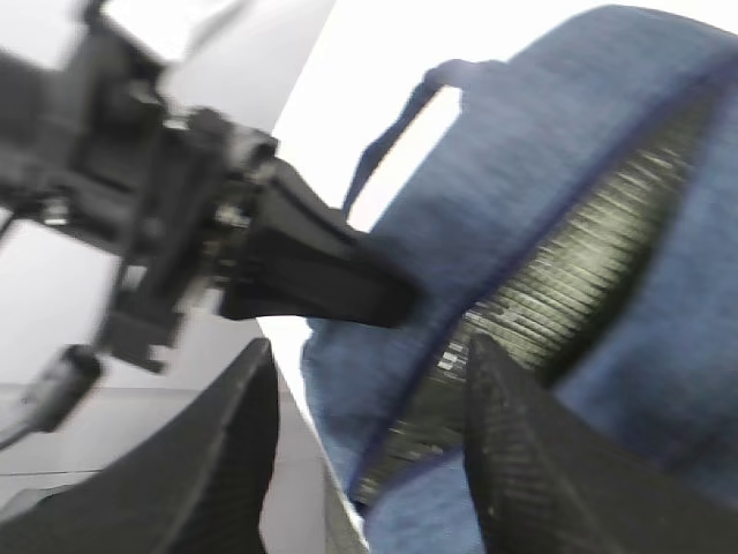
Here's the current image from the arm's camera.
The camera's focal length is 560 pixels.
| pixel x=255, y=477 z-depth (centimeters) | 10.1 |
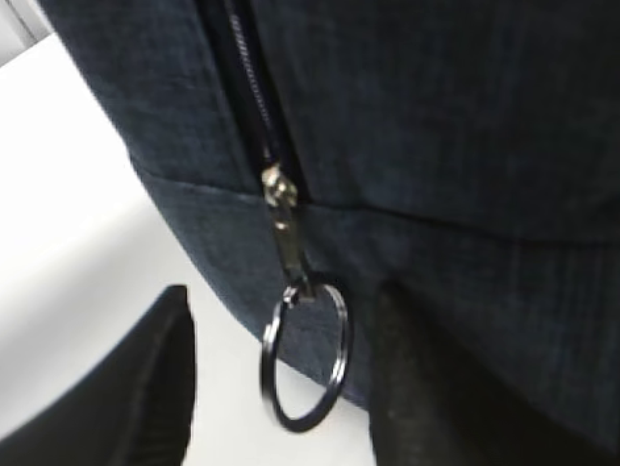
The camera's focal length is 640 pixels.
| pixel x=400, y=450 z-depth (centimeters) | 9.8 |
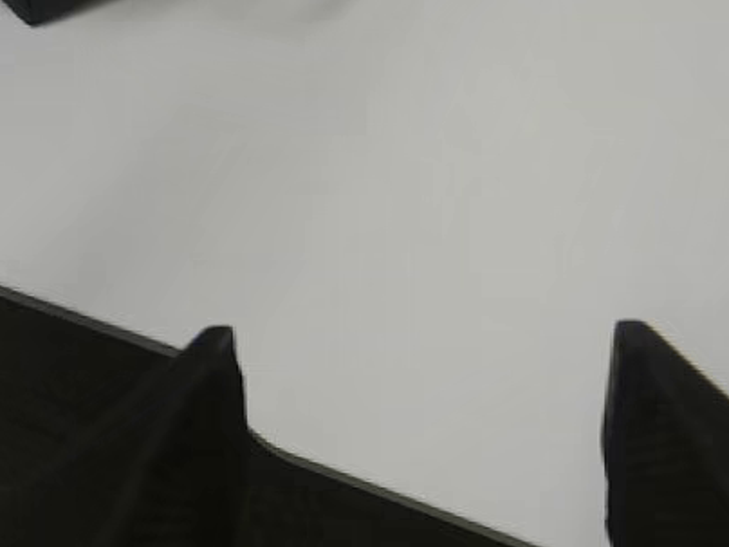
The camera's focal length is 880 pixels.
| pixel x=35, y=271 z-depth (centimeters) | 41.1 |
